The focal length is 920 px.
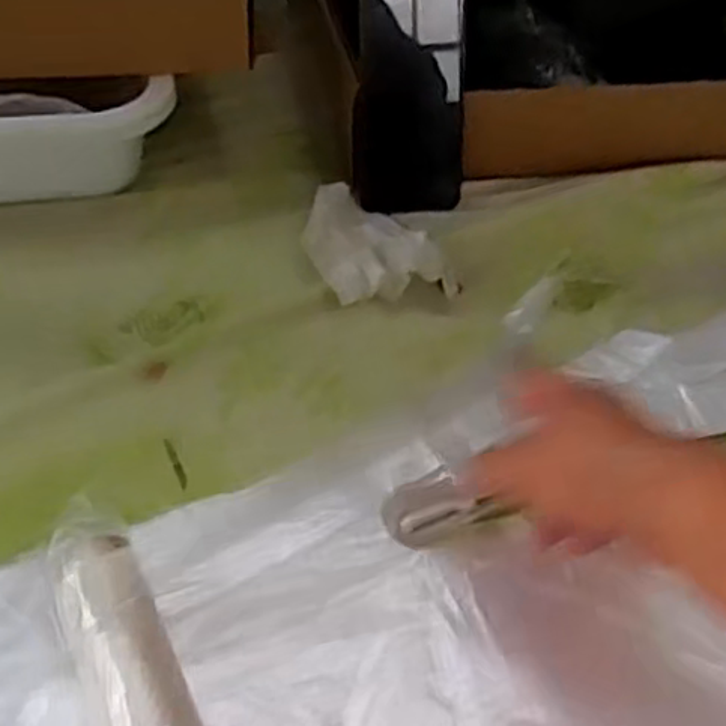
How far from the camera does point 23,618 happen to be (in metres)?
0.435

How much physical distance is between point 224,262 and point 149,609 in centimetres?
30.5

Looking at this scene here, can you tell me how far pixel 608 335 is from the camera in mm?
614

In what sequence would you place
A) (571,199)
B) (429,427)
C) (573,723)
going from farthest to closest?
1. (571,199)
2. (429,427)
3. (573,723)

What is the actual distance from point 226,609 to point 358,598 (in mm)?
64

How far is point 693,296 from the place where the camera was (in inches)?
25.39

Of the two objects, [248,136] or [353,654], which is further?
[248,136]

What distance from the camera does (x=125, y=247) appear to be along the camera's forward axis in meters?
0.675

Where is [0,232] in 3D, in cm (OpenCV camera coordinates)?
(-25.8, -9.3, 67.8)

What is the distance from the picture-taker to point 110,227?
690 mm

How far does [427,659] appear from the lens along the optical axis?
0.436 metres

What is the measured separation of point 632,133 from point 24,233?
1.582ft

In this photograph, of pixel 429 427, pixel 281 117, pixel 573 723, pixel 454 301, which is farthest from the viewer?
pixel 281 117

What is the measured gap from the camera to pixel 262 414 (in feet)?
1.856

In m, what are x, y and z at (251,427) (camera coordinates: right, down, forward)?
(-0.066, 0.039, 0.557)

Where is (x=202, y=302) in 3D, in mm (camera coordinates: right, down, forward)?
(-108, -40, 633)

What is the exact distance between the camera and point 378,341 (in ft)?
1.985

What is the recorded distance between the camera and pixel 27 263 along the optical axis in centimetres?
65.5

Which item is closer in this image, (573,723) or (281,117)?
(573,723)

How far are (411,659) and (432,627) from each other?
19mm

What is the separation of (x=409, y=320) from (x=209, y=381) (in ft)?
0.451

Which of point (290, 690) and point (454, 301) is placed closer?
point (290, 690)

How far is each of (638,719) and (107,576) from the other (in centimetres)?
25.0
